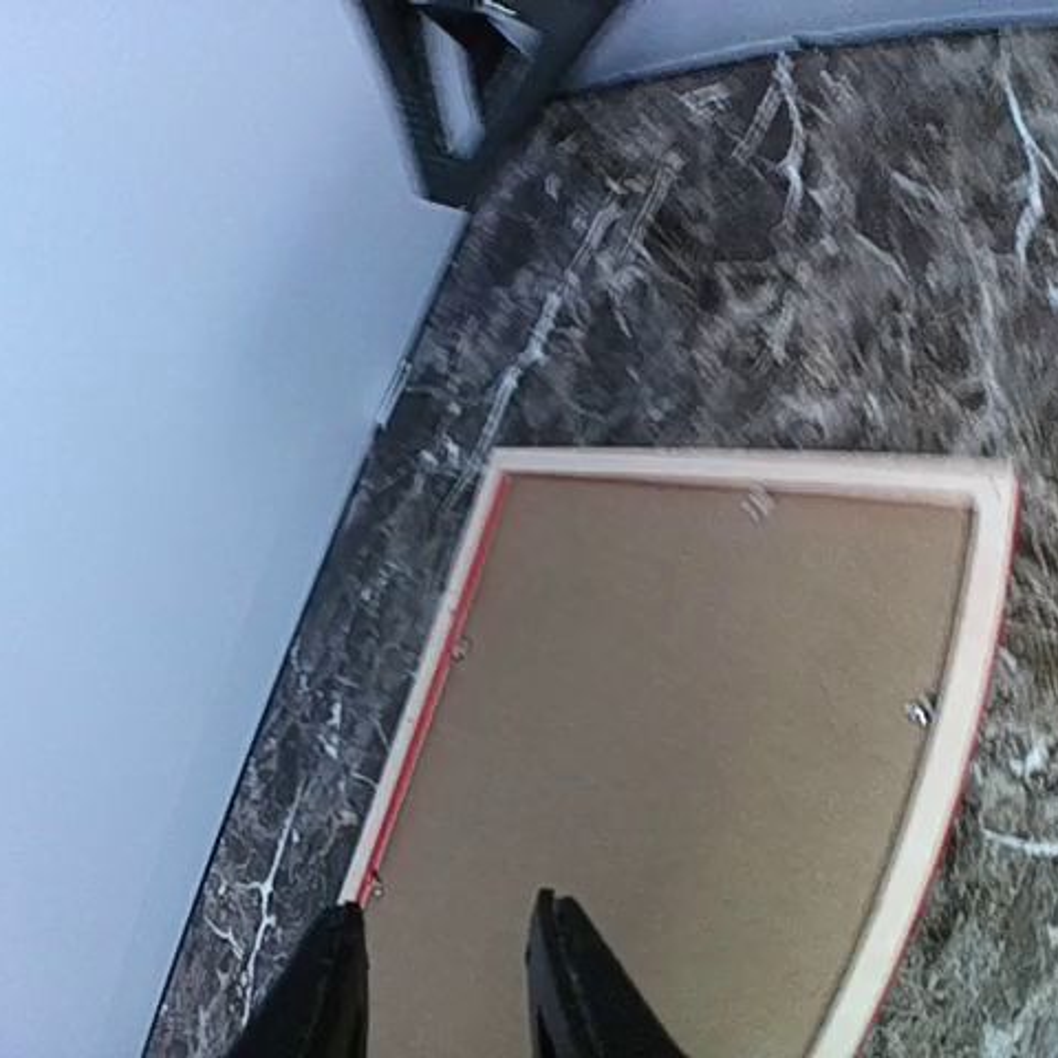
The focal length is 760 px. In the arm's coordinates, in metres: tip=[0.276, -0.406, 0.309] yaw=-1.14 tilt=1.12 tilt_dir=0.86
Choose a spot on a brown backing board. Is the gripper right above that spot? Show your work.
Brown backing board: pixel (673, 739)
Going straight down, the gripper lands at: (863, 892)
Error right in the image ≈ -0.086 m
Error up in the image ≈ 0.096 m
Image right, in the arm's axes = (cos(yaw), sin(yaw)) = (cos(-1.14), sin(-1.14)) = (0.418, -0.909)
Image up, in the arm's axes = (-sin(yaw), cos(yaw)) = (0.909, 0.418)
Move = error right × image right + error up × image up = -0.086 × (0.418, -0.909) + 0.096 × (0.909, 0.418) = (0.051, 0.118) m
New position = tip + move = (0.276, -0.406) + (0.051, 0.118) = (0.327, -0.288) m
Distance to move = √(0.051² + 0.118²) = 0.129 m
Lined up (within 0.02 m)? 0.129 ≥ 0.02, so no
